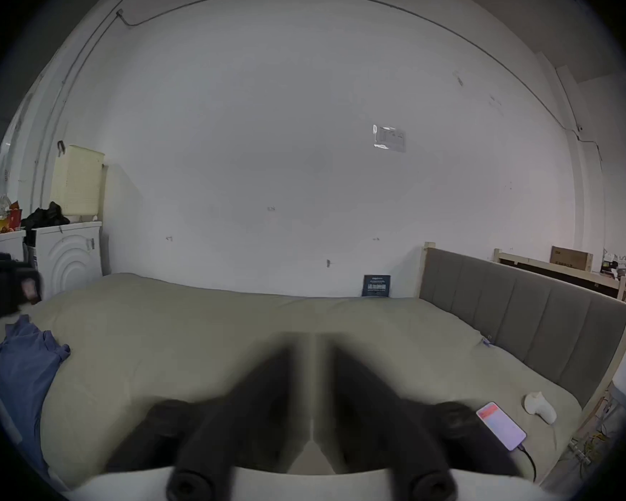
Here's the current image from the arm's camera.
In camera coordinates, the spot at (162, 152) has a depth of 96.0cm.
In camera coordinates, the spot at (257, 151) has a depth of 102.2cm.
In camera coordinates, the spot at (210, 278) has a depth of 109.3cm.
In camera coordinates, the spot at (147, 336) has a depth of 49.2cm.
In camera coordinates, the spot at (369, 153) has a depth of 107.3cm.
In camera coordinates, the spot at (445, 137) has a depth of 108.6cm.
